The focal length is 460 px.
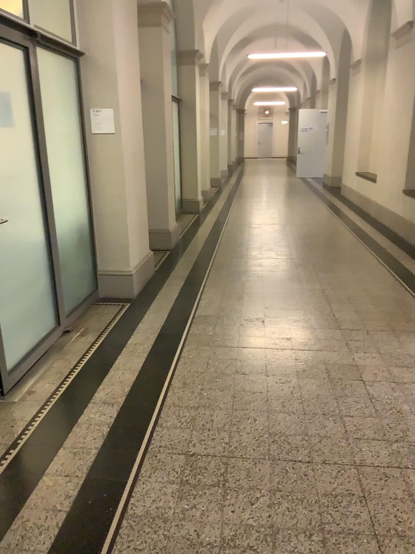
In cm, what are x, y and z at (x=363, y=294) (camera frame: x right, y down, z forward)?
(151, 23, 444)

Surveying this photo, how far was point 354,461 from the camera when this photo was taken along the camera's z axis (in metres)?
2.18

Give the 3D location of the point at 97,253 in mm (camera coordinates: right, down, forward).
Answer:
(-1072, -173, 4504)

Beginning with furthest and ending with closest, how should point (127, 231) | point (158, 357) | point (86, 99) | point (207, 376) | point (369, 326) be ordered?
point (127, 231) → point (86, 99) → point (369, 326) → point (158, 357) → point (207, 376)

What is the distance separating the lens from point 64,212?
149 inches

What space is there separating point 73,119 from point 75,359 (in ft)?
6.88

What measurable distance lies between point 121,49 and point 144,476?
3.44m

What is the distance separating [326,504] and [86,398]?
148cm

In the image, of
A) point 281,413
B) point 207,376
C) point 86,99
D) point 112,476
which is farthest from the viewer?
point 86,99

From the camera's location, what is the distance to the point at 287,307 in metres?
4.12

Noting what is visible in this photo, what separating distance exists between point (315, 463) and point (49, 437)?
1.35 m

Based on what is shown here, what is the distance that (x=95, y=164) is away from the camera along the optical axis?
166 inches

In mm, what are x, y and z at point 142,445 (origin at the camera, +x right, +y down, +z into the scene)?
(-321, 876, 2303)

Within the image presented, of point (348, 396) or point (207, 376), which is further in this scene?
point (207, 376)

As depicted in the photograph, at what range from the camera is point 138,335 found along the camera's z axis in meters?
3.62

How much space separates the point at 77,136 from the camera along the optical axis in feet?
13.6

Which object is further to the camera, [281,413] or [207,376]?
[207,376]

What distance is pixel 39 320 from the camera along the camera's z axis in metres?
3.27

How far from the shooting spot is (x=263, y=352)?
330cm

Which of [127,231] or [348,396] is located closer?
[348,396]

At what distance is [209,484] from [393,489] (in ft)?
2.65

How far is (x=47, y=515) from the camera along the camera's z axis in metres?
1.89

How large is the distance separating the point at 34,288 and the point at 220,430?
1.64m
